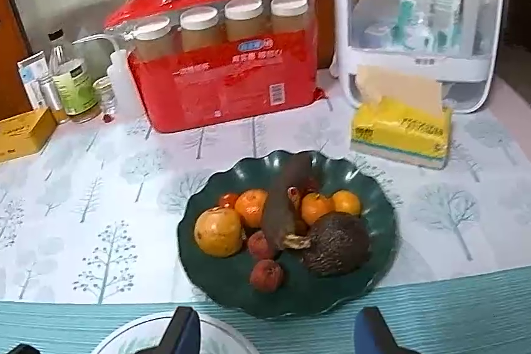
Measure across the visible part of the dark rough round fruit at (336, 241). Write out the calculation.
Actual span: about 6.3 cm
Edge pixels: (336, 210), (336, 275)
Span in pixels = 275 - 210 = 65 px
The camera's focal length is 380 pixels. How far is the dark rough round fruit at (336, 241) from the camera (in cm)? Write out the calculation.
Distance = focal length * actual span / span in pixels = 380 * 6.3 / 65 = 36.8 cm
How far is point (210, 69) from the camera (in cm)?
53.0
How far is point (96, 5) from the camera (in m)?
0.637
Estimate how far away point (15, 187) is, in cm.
56.7
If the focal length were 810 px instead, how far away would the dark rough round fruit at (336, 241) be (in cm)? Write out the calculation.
Distance = focal length * actual span / span in pixels = 810 * 6.3 / 65 = 78.5 cm
